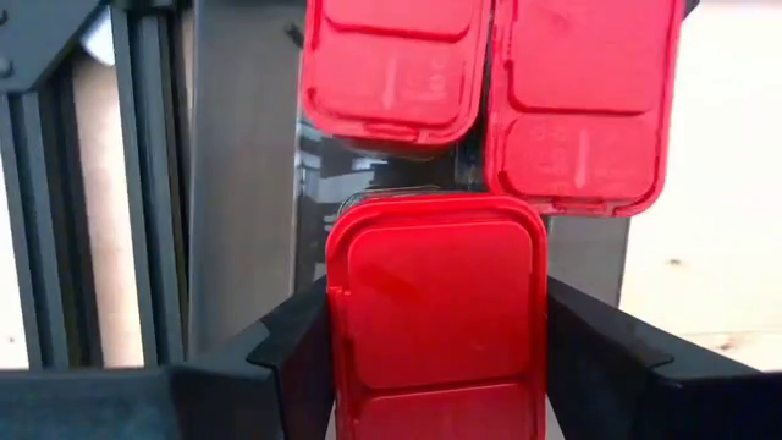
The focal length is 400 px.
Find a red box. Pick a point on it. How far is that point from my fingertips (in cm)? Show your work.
Where the fingertips would meet: at (430, 293), depth ≈ 11.0 cm
Red box: at (582, 50), depth ≈ 9.4 cm
Ahead = object depth − fingertip depth = 9.4 − 11.0 = -1.6 cm
Right of the fingertips ≈ 3.5 cm
Down from the fingertips ≈ -6.1 cm
Total distance = √(ahead² + right² + down²) = √((-1.6)² + 3.5² + (-6.1)²) = 7.2 cm
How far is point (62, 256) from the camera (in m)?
0.180
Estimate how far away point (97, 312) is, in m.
0.194
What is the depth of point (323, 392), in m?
0.082
